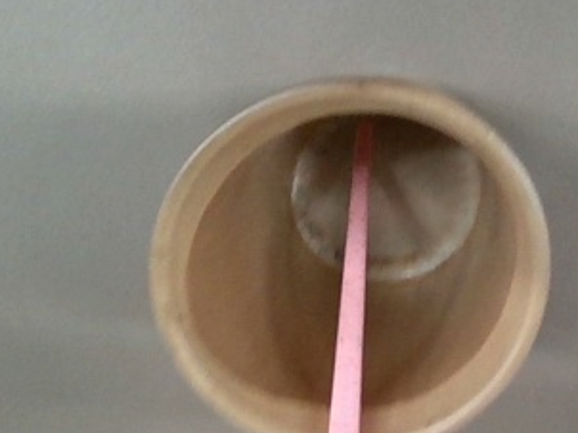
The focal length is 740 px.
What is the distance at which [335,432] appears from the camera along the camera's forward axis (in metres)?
0.155

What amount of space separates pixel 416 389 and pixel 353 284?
32mm

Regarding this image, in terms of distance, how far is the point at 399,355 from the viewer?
0.209 metres

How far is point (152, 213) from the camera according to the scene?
0.959ft

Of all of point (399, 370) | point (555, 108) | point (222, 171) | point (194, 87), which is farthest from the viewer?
point (194, 87)

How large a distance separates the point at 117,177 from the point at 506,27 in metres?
0.151

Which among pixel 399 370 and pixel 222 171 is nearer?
pixel 222 171

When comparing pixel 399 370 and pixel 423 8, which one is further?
pixel 423 8

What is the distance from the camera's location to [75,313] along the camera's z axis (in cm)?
30.7

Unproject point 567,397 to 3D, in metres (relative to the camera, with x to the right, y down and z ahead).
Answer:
(0.110, 0.071, 0.276)

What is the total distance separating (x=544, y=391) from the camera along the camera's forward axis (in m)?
0.277

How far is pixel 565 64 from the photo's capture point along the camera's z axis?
0.253 m

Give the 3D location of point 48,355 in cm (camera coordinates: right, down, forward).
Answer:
(-9.7, 5.7, 31.3)

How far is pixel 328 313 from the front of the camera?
0.793 feet

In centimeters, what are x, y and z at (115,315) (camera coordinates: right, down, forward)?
(-6.8, 4.0, 30.4)

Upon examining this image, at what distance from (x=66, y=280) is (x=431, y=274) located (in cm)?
14.5

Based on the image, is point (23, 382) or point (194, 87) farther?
point (23, 382)

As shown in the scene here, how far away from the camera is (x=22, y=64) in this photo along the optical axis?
0.290 m

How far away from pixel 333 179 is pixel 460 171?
0.045m

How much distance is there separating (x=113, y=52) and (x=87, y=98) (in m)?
0.020

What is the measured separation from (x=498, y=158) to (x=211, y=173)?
59 millimetres

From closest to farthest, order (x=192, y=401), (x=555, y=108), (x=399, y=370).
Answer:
(x=399, y=370), (x=555, y=108), (x=192, y=401)

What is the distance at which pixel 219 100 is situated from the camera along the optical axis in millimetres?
279
